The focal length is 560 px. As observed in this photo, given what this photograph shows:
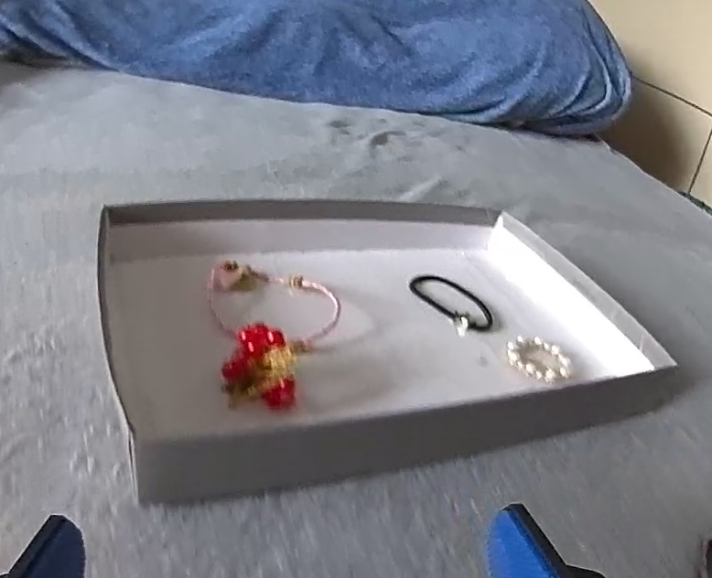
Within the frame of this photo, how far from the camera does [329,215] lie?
0.367 meters

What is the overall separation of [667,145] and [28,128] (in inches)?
66.94

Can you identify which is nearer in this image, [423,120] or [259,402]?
[259,402]

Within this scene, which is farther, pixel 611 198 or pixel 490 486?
pixel 611 198

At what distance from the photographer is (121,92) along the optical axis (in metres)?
0.702

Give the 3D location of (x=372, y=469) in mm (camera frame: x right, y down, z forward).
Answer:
(7, 70, 214)

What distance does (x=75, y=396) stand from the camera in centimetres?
21.7

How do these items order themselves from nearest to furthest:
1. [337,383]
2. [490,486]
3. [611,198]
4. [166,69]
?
[490,486]
[337,383]
[611,198]
[166,69]

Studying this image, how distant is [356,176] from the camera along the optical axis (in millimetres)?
542

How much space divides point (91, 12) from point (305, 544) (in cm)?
93.3

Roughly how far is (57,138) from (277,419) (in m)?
0.425

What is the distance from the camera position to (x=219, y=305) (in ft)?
0.978

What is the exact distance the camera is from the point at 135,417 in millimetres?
207

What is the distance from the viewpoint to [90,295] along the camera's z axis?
0.282 metres

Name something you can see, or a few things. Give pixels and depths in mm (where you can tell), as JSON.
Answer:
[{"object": "pink cord bracelet", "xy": [278, 300]}, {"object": "shallow grey cardboard tray", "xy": [380, 458], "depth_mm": 211}, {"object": "black elastic band", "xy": [451, 303]}, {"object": "rumpled blue blanket", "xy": [307, 20], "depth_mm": 908}, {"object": "small pearl ring-shaped bracelet", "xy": [538, 357]}]

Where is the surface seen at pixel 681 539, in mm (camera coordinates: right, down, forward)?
(162, 112, 221)

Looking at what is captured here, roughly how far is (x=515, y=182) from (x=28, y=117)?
580 mm

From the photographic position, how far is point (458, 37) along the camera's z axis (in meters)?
0.995
